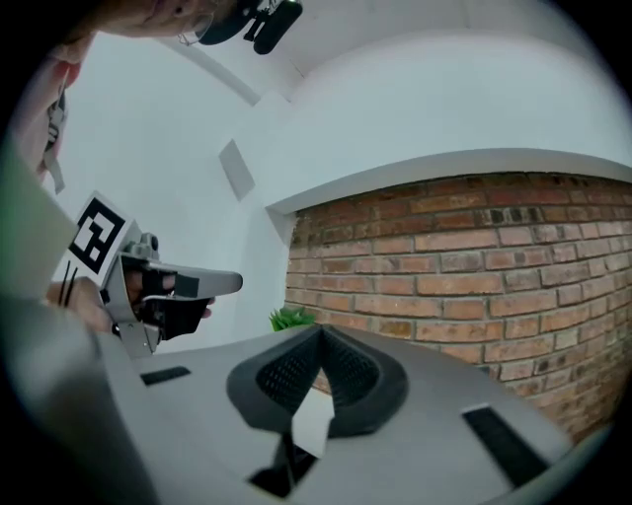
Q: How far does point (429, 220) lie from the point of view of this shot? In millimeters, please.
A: 360 millimeters
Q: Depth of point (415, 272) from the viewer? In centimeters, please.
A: 35.5 centimeters
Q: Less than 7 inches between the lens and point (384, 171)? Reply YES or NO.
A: NO
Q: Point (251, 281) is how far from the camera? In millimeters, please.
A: 507 millimeters
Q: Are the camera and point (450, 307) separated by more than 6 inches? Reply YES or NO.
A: YES
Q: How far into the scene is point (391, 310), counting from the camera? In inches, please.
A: 14.4 inches
